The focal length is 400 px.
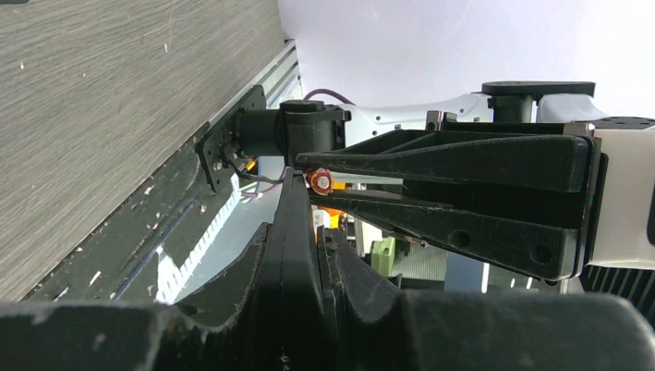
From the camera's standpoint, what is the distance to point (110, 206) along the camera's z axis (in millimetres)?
322

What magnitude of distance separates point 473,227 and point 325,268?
10.8cm

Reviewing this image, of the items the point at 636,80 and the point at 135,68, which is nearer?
the point at 135,68

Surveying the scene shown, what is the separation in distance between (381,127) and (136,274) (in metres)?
0.31

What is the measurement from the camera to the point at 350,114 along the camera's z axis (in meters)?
0.48

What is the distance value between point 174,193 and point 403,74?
0.51 m

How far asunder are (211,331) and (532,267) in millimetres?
163

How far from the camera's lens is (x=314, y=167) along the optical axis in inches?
7.42

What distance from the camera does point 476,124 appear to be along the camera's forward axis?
0.22m

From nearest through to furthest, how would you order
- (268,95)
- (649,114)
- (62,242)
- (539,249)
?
(539,249)
(62,242)
(268,95)
(649,114)

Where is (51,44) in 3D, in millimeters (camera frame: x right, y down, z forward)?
(-191, -97, 263)

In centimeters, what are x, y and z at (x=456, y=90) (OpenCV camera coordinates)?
(24.0, -17.8, 75.3)

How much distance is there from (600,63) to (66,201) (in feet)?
2.58

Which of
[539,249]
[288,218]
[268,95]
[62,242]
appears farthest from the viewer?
[268,95]

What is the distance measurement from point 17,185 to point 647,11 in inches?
32.64

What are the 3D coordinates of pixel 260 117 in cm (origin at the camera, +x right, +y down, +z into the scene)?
(-8.6, -8.8, 50.9)

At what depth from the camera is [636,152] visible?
0.543 feet

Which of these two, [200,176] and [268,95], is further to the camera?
[268,95]

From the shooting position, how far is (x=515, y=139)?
17.2 centimetres

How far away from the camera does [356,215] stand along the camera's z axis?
19.3 cm

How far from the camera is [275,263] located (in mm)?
90

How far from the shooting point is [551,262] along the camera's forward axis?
0.17 meters

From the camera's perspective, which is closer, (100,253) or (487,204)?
(487,204)
